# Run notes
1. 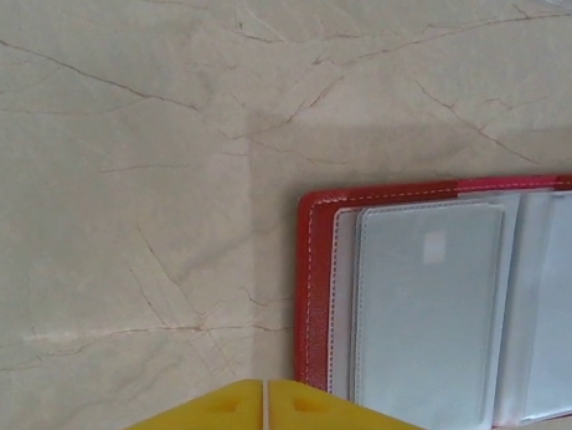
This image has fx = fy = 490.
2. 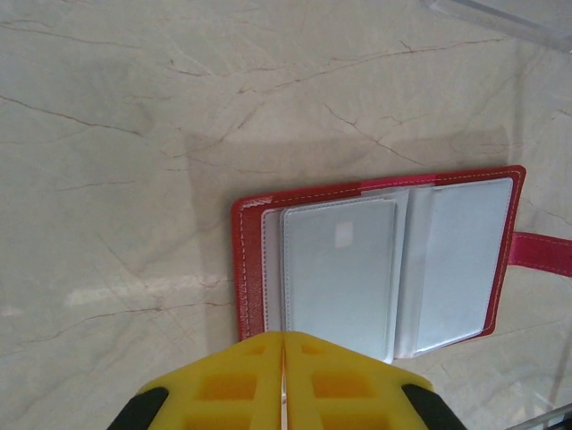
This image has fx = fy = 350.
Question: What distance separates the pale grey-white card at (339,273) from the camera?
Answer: 155 millimetres

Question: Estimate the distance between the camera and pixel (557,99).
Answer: 187 millimetres

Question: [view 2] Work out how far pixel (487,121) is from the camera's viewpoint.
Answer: 174 millimetres

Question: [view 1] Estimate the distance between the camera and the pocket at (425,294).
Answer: 166 millimetres

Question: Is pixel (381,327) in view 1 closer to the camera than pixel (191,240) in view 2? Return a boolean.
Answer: False

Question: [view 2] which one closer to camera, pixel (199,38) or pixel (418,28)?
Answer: Pixel (199,38)

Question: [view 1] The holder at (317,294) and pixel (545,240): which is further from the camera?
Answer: Pixel (545,240)

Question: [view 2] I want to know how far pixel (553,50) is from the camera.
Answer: 176 millimetres

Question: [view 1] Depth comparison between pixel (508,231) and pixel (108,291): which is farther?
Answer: Pixel (508,231)

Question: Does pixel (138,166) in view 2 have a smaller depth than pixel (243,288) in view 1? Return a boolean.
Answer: True

